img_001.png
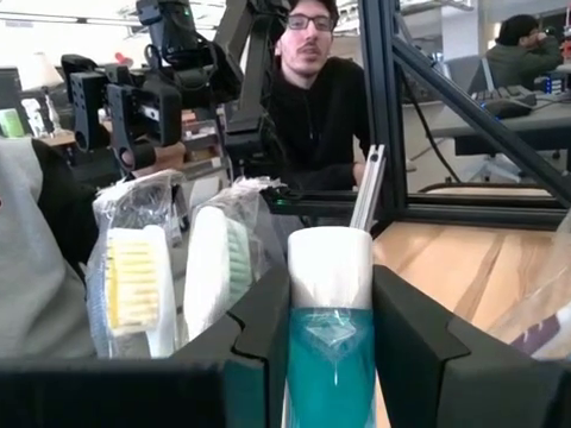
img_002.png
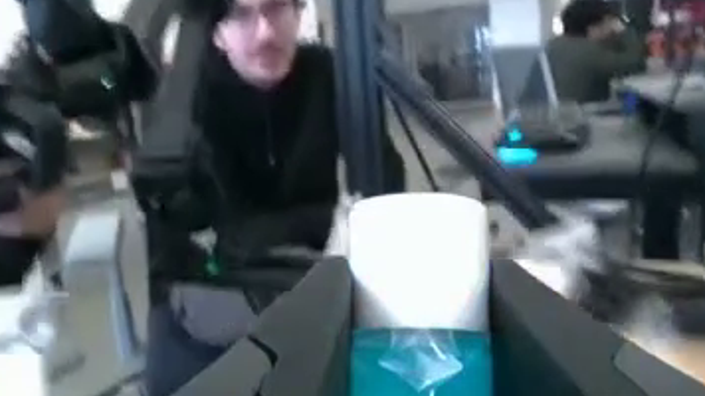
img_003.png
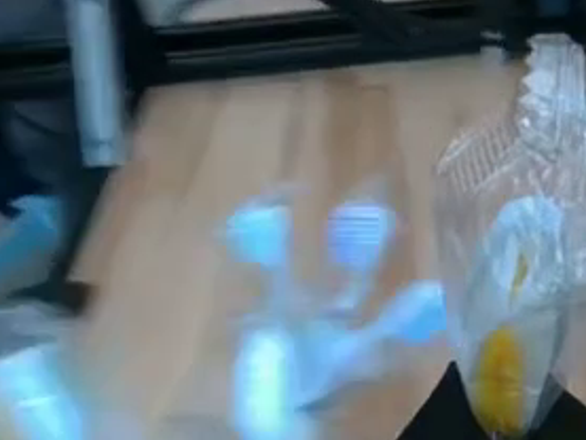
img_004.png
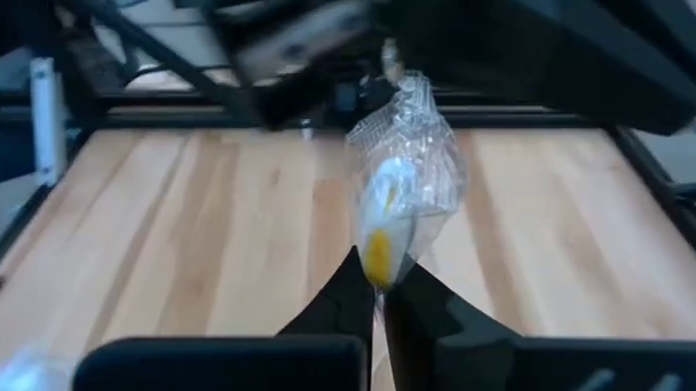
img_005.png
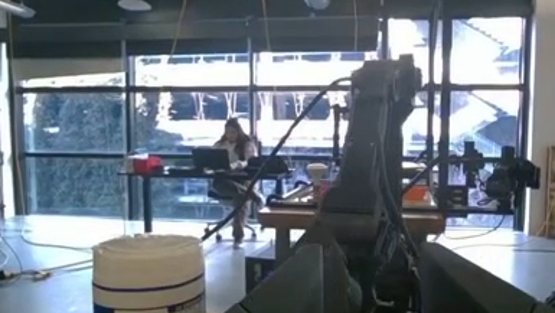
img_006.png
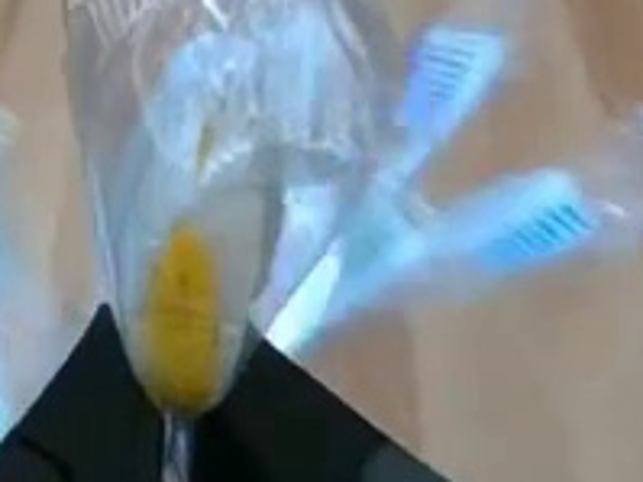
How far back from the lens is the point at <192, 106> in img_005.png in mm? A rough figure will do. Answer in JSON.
{"answer_mm": 5066}

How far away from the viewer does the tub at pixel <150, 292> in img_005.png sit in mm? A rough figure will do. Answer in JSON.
{"answer_mm": 441}

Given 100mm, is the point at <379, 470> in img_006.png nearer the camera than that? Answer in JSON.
{"answer": true}

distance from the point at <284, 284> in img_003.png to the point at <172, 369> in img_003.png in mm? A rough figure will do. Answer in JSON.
{"answer_mm": 85}

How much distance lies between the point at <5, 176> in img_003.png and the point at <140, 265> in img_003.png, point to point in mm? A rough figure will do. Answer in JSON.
{"answer_mm": 822}

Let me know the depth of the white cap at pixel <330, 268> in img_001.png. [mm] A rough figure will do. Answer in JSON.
{"answer_mm": 93}

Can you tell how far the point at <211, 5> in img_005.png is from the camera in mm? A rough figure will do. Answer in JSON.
{"answer_mm": 4993}

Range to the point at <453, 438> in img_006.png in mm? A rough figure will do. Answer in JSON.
{"answer_mm": 363}

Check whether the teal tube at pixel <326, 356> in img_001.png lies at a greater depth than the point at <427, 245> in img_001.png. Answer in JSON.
{"answer": false}

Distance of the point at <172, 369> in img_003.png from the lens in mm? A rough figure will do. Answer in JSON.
{"answer_mm": 420}

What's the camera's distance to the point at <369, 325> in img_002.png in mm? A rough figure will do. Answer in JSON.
{"answer_mm": 93}

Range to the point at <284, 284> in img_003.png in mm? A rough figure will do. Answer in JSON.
{"answer_mm": 448}

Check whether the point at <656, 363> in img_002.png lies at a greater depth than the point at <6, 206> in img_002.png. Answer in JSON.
{"answer": false}

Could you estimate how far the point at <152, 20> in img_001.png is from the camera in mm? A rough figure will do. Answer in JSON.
{"answer_mm": 461}

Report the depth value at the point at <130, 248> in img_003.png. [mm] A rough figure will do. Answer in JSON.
{"answer_mm": 505}

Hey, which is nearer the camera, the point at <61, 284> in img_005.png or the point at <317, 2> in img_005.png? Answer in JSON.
{"answer": "point at <61, 284> in img_005.png"}

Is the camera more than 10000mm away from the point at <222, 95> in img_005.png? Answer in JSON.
{"answer": false}

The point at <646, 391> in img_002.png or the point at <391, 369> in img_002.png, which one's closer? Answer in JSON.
{"answer": "point at <646, 391> in img_002.png"}

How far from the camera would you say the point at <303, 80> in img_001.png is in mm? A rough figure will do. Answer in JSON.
{"answer_mm": 1027}

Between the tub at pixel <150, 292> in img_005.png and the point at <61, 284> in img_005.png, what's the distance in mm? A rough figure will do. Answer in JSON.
{"answer_mm": 3566}

